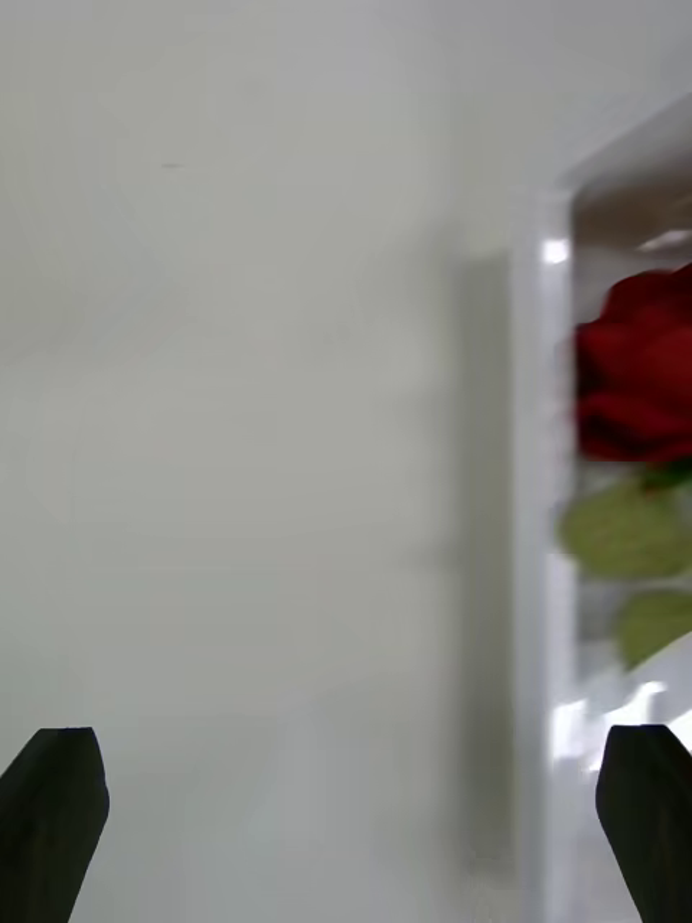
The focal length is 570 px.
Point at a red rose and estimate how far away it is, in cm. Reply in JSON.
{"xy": [633, 377], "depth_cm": 20.8}
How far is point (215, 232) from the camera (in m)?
0.23
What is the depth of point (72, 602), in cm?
23.3
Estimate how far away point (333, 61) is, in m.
0.23
